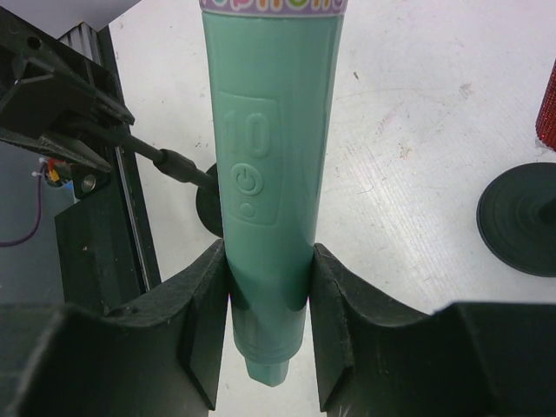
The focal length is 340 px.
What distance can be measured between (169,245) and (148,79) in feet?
0.981

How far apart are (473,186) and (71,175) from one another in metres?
0.592

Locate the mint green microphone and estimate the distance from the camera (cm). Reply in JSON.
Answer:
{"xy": [270, 174], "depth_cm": 9.3}

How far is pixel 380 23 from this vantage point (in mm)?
446

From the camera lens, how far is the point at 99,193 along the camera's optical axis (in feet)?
1.775

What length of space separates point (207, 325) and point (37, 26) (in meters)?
0.842

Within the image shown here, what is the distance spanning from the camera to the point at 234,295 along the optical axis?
129 mm

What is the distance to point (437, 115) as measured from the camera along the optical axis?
1.269 feet

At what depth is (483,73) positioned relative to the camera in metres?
0.381

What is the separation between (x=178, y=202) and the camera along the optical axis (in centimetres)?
48.3

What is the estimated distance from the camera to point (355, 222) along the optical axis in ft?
1.270

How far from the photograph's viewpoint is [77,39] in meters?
0.681

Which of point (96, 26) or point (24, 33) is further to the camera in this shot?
point (96, 26)

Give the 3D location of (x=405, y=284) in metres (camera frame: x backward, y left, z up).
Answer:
(-0.352, -0.133, -0.080)

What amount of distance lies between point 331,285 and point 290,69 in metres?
0.057

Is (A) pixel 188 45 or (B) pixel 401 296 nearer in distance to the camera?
(B) pixel 401 296

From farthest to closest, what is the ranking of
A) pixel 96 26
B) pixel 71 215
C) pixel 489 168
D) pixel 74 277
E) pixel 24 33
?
pixel 96 26 > pixel 71 215 > pixel 74 277 > pixel 489 168 > pixel 24 33

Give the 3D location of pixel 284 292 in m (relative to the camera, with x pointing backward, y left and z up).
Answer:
(-0.122, -0.003, -0.030)
